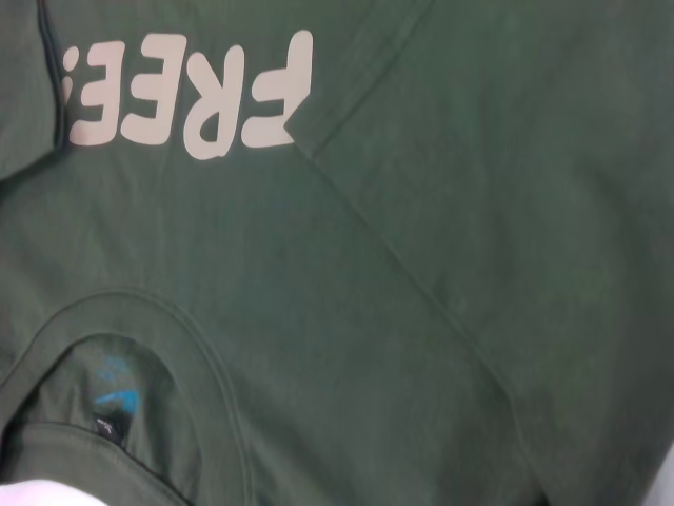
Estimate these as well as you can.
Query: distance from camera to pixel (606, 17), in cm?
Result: 19.8 centimetres
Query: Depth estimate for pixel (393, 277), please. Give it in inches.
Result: 9.0 inches
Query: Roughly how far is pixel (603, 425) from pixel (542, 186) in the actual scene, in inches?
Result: 2.9 inches
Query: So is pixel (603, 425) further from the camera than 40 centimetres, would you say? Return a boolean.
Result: false
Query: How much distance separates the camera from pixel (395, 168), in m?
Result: 0.234 metres
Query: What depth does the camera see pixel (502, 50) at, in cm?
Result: 21.7 centimetres
